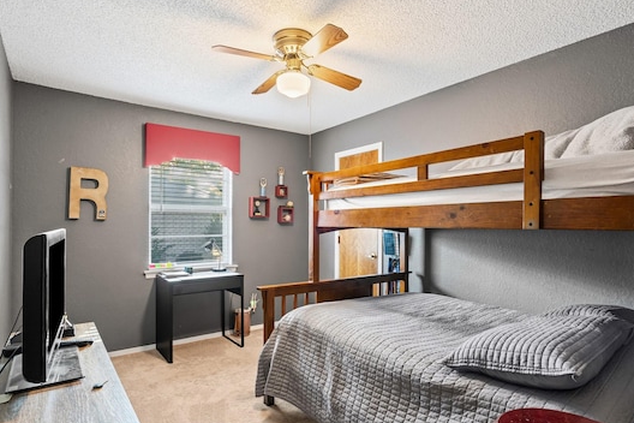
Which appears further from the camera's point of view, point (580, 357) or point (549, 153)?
point (549, 153)

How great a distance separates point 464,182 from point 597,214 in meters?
0.56

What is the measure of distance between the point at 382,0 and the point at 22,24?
6.66 ft

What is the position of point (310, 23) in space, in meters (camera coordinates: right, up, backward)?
(-0.04, 1.06, -2.19)

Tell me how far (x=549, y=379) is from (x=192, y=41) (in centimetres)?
251

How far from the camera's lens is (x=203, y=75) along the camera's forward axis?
2883mm

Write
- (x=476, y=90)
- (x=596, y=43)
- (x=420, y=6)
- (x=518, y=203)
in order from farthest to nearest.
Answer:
1. (x=476, y=90)
2. (x=596, y=43)
3. (x=420, y=6)
4. (x=518, y=203)

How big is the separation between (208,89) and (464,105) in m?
2.09

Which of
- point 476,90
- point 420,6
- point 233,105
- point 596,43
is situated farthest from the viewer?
point 233,105

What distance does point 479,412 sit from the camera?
4.62ft

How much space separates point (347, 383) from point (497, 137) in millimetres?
2102

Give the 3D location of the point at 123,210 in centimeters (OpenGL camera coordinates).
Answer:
(-179, 0, -346)

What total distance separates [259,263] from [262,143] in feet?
4.48

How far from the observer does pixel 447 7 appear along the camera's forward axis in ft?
6.77

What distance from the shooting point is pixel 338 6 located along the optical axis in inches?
80.0

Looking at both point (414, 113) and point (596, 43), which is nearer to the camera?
point (596, 43)

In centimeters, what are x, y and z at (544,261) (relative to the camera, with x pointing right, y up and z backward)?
(155, -34, -264)

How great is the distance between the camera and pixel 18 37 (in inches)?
91.2

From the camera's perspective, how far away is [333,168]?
4.40m

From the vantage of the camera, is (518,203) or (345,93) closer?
(518,203)

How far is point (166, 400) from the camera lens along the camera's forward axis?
8.21 feet

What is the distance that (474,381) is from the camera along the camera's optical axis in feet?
4.88

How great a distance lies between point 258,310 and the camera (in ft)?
14.1
